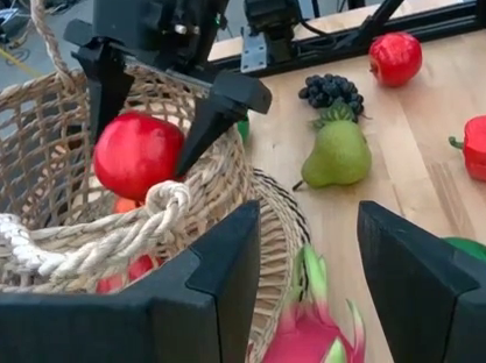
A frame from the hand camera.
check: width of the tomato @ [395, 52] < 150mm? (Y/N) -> Y
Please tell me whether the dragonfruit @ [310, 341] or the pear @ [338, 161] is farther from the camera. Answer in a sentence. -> Depth comparison of the dragonfruit @ [310, 341] and the pear @ [338, 161]: the farther is the pear.
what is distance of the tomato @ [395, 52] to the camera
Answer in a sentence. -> From where the picture was taken, the tomato @ [395, 52] is about 57cm away.
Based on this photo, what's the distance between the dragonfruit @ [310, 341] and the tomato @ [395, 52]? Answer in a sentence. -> The dragonfruit @ [310, 341] and the tomato @ [395, 52] sit about 43cm from each other.
